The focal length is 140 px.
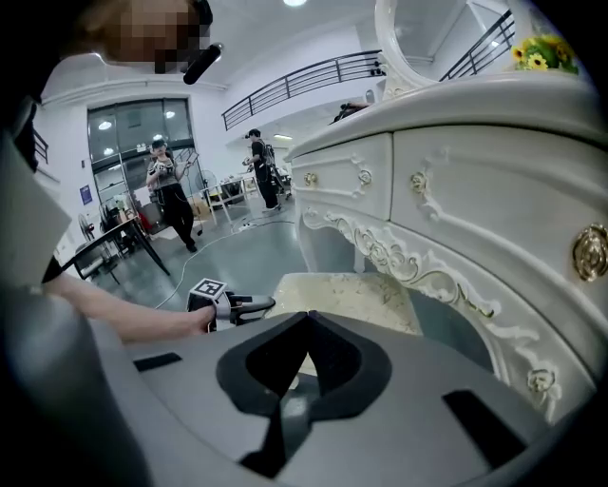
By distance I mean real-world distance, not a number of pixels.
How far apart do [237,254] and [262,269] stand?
0.476 metres

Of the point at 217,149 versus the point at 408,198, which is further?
the point at 217,149

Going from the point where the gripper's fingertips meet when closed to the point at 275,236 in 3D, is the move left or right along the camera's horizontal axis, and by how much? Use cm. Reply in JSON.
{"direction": "left", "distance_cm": 38.1}

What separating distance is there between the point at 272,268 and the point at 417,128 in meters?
1.175

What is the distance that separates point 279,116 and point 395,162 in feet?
15.768

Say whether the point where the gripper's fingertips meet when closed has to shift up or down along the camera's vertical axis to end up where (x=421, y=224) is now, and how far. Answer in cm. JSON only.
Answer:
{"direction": "up", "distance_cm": 7.4}

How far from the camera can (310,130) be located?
4387mm

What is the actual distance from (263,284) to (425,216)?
1.034m

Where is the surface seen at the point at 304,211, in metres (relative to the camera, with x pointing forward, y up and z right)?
(0.455, 0.098, -0.012)

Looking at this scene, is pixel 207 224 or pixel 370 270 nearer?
pixel 370 270

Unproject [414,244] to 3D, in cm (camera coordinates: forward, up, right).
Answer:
(15.6, -0.3, 13.2)

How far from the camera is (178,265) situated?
136.9 cm

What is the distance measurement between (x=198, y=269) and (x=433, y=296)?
67.73 inches

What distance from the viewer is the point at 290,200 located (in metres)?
3.503

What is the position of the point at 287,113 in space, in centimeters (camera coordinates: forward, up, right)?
(321.2, 357.6, -58.4)

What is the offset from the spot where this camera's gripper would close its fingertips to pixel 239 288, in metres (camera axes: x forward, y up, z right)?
(0.875, -0.291, -0.499)

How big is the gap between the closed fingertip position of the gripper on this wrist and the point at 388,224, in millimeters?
170

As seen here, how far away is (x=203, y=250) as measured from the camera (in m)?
1.638

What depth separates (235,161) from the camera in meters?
4.674

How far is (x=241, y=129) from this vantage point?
12.858 ft

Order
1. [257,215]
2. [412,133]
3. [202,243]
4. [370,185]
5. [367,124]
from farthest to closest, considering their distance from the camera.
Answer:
[257,215] > [202,243] > [370,185] > [367,124] > [412,133]

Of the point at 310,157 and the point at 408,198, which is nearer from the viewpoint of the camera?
the point at 408,198

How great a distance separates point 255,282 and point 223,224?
1.968m

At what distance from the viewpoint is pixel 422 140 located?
0.107 metres

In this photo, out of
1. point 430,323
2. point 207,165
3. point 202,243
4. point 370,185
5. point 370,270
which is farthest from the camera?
point 207,165

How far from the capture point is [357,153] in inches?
7.72

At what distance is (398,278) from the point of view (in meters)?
0.189
